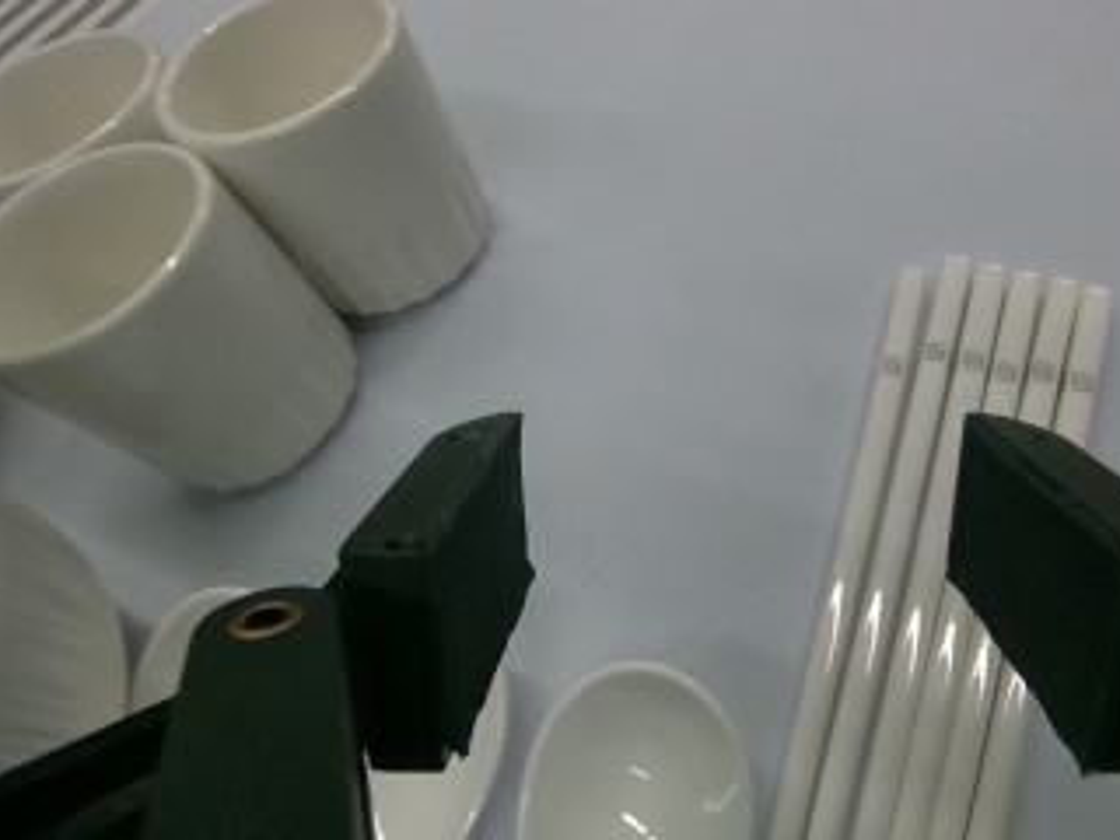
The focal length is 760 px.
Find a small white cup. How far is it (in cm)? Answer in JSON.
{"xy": [131, 306], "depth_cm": 14.9}
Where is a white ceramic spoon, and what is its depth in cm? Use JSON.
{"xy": [635, 775], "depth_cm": 15.3}
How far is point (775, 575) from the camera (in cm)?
17.0
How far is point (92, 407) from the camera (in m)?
0.162
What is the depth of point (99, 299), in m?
0.193
